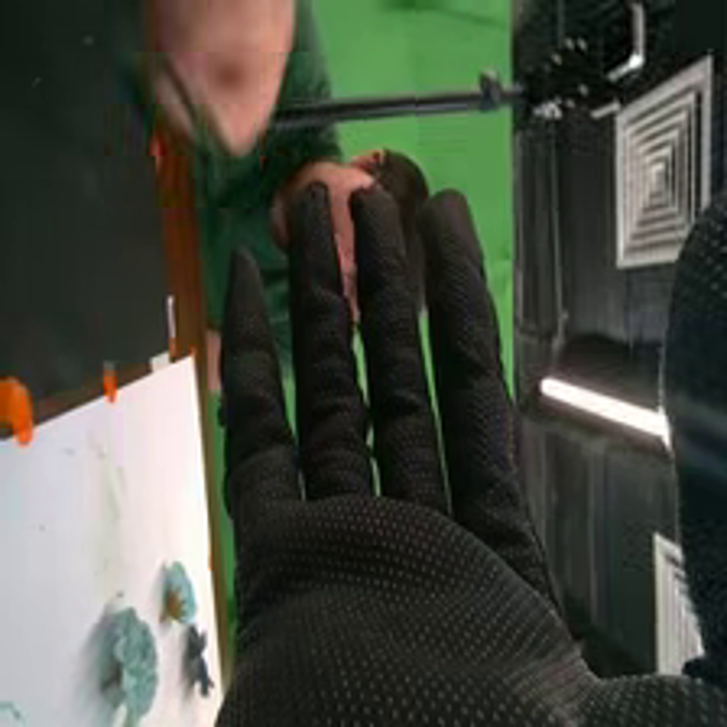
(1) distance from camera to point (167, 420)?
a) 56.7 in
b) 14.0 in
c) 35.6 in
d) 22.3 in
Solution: b
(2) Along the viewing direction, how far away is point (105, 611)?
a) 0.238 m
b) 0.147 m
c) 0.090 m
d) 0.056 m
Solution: a
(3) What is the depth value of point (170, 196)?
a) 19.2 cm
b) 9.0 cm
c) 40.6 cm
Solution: c
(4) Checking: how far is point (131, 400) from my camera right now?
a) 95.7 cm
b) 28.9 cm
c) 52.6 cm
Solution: b
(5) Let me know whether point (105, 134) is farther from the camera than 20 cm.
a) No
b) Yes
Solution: b
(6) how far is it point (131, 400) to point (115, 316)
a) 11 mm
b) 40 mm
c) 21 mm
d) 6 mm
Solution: b
